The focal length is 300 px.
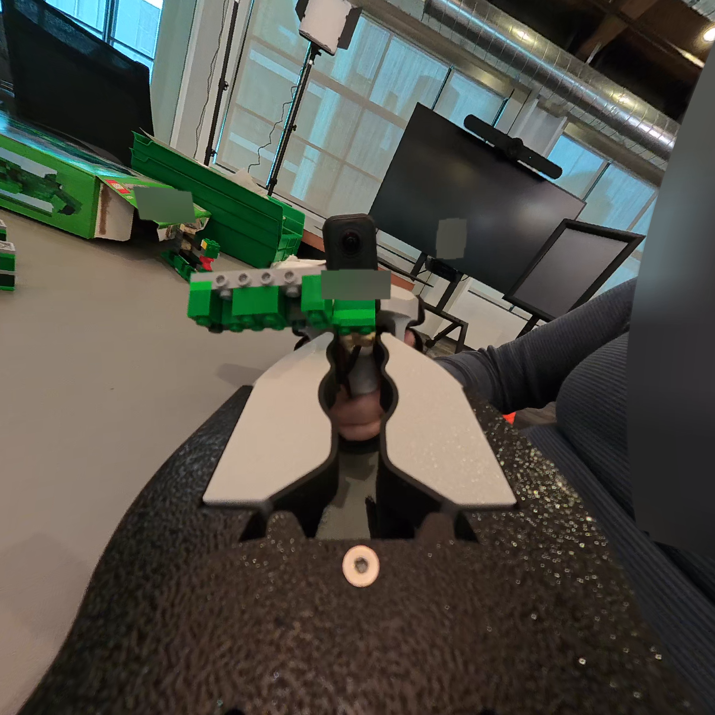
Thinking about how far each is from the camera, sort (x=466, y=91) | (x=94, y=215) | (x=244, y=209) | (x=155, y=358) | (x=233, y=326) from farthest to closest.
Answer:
1. (x=466, y=91)
2. (x=244, y=209)
3. (x=94, y=215)
4. (x=155, y=358)
5. (x=233, y=326)

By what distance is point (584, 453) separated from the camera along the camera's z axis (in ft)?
0.761

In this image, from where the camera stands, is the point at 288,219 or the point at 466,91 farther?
the point at 466,91

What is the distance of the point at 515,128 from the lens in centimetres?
335.4

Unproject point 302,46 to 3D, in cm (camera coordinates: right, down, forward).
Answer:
(-61.9, -348.1, 336.0)

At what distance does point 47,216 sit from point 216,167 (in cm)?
431.8

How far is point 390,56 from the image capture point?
133.27 inches

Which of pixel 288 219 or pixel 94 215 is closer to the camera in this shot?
pixel 94 215

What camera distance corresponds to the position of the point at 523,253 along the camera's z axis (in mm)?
2783

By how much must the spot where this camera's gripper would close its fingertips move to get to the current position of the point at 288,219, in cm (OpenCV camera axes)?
(-17.3, -33.4, 60.4)

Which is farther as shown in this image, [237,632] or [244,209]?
[244,209]

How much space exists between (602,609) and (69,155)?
22.92 inches

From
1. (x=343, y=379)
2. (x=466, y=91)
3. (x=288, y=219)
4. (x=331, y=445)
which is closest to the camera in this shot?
(x=331, y=445)

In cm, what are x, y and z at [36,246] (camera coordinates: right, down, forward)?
(-32.5, -11.2, 30.4)

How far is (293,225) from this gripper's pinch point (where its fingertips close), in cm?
70.8

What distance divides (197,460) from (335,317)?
0.063 meters

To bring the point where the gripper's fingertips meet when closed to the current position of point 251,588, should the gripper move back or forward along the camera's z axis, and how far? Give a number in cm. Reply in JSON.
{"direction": "back", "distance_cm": 9.7}

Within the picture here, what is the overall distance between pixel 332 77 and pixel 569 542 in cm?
474.4

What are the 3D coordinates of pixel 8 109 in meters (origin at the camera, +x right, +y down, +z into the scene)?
(-2.610, -1.853, 2.240)

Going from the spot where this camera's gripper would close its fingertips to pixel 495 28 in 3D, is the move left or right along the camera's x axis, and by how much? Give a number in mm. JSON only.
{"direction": "right", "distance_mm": 1215}

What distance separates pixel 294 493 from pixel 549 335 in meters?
0.374

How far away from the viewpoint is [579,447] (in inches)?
9.36

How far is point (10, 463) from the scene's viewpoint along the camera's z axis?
133mm

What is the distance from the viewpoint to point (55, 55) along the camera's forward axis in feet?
2.952

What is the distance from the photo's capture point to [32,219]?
0.354 metres

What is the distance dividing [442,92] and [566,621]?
4732 millimetres

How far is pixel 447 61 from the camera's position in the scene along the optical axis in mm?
3325
